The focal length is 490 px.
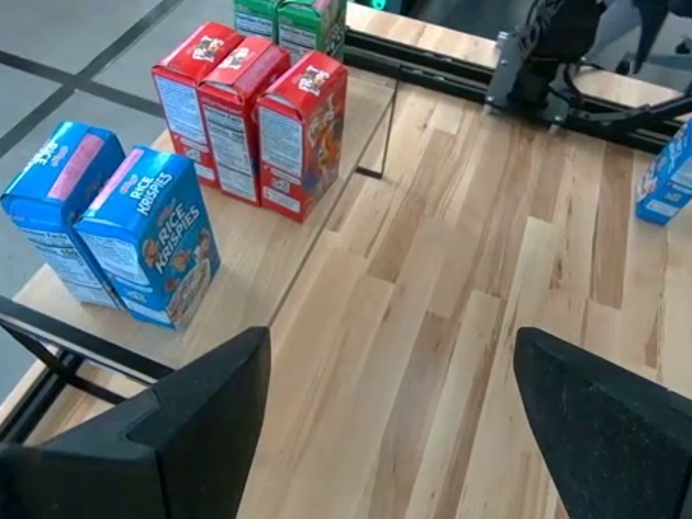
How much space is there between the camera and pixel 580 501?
8.1 centimetres

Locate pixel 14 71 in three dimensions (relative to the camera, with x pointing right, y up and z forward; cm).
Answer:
(-137.1, 77.7, 204.1)

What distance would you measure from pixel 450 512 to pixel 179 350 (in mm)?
292

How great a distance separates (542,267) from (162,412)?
61.4 cm

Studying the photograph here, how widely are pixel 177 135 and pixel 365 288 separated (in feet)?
0.90

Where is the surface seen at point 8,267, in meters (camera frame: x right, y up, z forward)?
(-1.040, -0.023, 1.515)

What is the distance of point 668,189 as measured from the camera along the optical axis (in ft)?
2.03

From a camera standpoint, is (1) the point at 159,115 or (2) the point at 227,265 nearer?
(2) the point at 227,265

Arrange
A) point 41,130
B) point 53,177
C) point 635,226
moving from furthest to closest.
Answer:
point 41,130, point 635,226, point 53,177

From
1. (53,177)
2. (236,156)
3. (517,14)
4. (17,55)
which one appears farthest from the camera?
(517,14)

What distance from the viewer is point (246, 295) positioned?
0.40 m

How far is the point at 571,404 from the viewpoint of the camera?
0.08 metres

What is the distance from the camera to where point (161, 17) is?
232.8cm

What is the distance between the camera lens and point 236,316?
392 mm

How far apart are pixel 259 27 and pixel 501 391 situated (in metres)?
0.44

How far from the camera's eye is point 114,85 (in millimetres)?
2032

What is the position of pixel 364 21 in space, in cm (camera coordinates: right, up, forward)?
(3.3, 42.9, 88.6)

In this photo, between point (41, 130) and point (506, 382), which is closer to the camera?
point (506, 382)

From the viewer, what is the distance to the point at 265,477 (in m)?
0.46

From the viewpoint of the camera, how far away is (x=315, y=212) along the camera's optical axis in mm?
458

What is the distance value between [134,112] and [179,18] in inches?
26.79

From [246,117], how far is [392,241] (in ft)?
0.99
